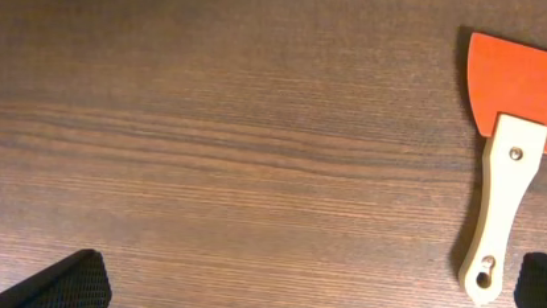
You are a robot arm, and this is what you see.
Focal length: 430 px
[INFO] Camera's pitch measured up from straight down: 8 degrees
